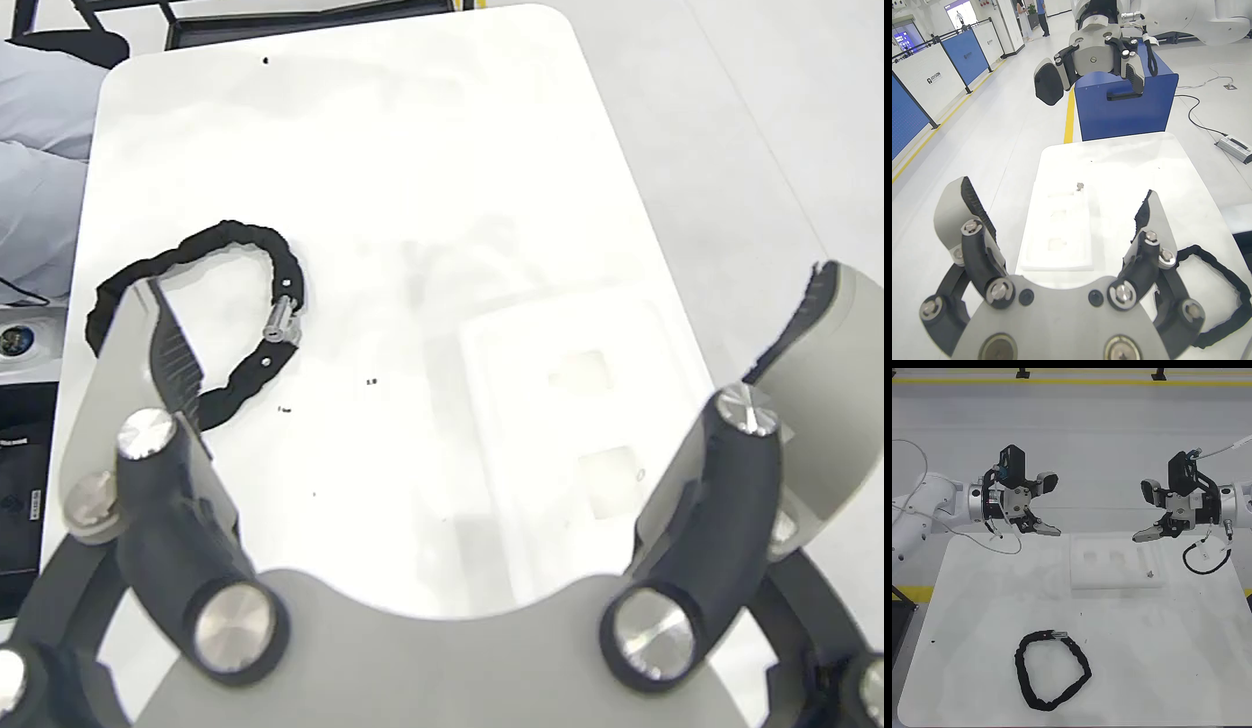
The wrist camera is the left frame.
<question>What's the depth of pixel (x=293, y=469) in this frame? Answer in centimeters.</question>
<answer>51.0 centimeters</answer>
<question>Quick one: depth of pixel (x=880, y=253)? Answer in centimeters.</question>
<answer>114.3 centimeters</answer>
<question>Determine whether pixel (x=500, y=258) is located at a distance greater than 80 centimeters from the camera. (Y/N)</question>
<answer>N</answer>
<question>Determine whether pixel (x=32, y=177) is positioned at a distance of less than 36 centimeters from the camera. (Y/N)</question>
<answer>N</answer>
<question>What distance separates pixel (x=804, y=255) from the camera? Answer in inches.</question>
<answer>45.1 inches</answer>
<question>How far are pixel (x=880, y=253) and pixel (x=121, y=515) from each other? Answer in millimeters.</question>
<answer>1496 millimeters</answer>
